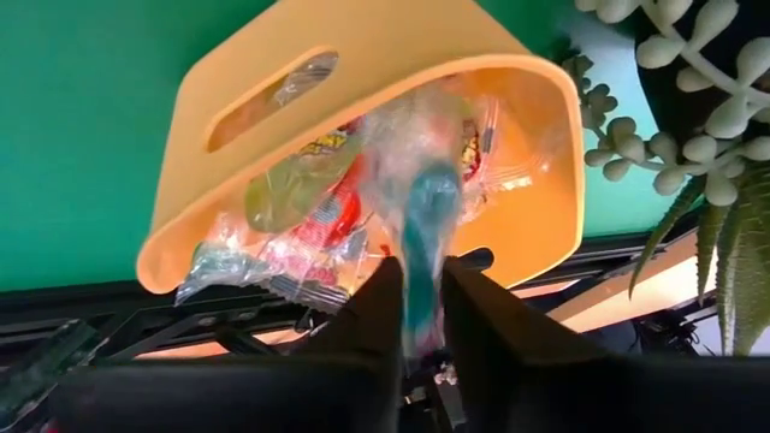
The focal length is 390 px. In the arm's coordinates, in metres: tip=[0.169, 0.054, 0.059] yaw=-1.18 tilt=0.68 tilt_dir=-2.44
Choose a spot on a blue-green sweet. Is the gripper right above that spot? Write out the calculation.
Blue-green sweet: at (424, 242)
Going straight down, the gripper lands at: (367, 113)
Offset right in the picture ≈ 0.001 m
Offset up in the picture ≈ 0.016 m (as if seen from straight overhead; perspective puts the point's pixel below the landing spot)
Picture right, in the arm's axes = (cos(yaw), sin(yaw)) = (cos(-1.18), sin(-1.18)) = (0.381, -0.925)
Picture up, in the arm's axes = (-sin(yaw), cos(yaw)) = (0.925, 0.381)
Move = offset right × picture right + offset up × picture up = 0.001 × (0.381, -0.925) + 0.016 × (0.925, 0.381) = (0.015, 0.005) m
Goal = tip + move = (0.169, 0.054) + (0.015, 0.005) = (0.184, 0.059) m
Length of the move = √(0.015² + 0.005²) = 0.016 m
Lined up (within 0.02 m)? 0.016 < 0.02, so yes
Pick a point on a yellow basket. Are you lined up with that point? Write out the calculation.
Yellow basket: at (242, 84)
Going straight down, the gripper lands at: (367, 113)
Offset right in the picture ≈ -0.033 m
Offset up in the picture ≈ 0.047 m
Picture right, in the arm's axes = (cos(yaw), sin(yaw)) = (cos(-1.18), sin(-1.18)) = (0.381, -0.925)
Picture up, in the arm's axes = (-sin(yaw), cos(yaw)) = (0.925, 0.381)
Move = offset right × picture right + offset up × picture up = -0.033 × (0.381, -0.925) + 0.047 × (0.925, 0.381) = (0.031, 0.048) m
Goal = tip + move = (0.169, 0.054) + (0.031, 0.048) = (0.200, 0.102) m
Length of the move = √(0.031² + 0.048²) = 0.057 m
Lined up (within 0.02 m)? 0.057 ≥ 0.02, so no
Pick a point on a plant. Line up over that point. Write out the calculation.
Plant: at (694, 79)
Going straight down, the gripper lands at: (367, 113)
Offset right in the picture ≈ 0.081 m
Offset up in the picture ≈ 0.036 m
Picture right, in the arm's axes = (cos(yaw), sin(yaw)) = (cos(-1.18), sin(-1.18)) = (0.381, -0.925)
Picture up, in the arm's axes = (-sin(yaw), cos(yaw)) = (0.925, 0.381)
Move = offset right × picture right + offset up × picture up = 0.081 × (0.381, -0.925) + 0.036 × (0.925, 0.381) = (0.064, -0.061) m
Goal = tip + move = (0.169, 0.054) + (0.064, -0.061) = (0.233, -0.007) m
Length of the move = √(0.064² + (-0.061)²) = 0.088 m
Already lined up (within 0.02 m)? 0.088 ≥ 0.02, so no
